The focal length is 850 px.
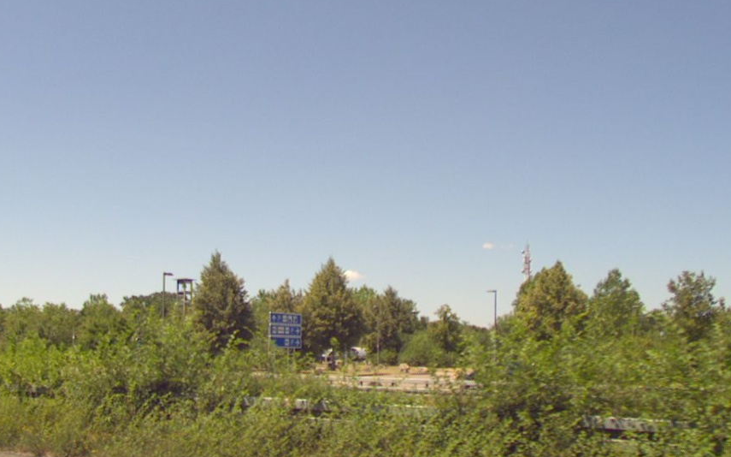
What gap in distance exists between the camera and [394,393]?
9.30 meters

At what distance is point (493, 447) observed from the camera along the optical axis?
796cm

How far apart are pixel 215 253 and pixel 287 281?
7710 millimetres

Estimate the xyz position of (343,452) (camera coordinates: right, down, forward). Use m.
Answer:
(-0.24, 2.33, 9.03)

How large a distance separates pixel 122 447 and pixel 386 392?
140 inches

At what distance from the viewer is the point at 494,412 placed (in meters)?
8.02

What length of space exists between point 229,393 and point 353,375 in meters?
1.65

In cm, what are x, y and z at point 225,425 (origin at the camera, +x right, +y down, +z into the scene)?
(-157, 214, 932)

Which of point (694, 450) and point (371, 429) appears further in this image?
point (371, 429)

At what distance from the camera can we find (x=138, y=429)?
952cm

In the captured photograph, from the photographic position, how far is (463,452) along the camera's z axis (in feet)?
26.6

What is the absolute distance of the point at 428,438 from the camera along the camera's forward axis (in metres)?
8.30

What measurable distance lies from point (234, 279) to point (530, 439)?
5816 cm

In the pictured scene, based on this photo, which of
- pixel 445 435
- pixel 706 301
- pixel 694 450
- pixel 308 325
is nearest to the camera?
pixel 694 450

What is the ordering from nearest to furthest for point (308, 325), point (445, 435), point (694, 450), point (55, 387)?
point (694, 450), point (445, 435), point (55, 387), point (308, 325)

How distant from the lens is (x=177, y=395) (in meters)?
10.6

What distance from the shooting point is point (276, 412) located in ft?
30.6

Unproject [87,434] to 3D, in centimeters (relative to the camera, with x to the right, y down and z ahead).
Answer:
(-342, 244, 998)

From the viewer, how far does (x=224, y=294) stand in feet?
207

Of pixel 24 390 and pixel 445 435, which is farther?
pixel 24 390

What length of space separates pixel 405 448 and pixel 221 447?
2.33 metres

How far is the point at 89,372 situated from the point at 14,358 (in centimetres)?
131

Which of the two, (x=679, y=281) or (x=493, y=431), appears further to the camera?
(x=679, y=281)
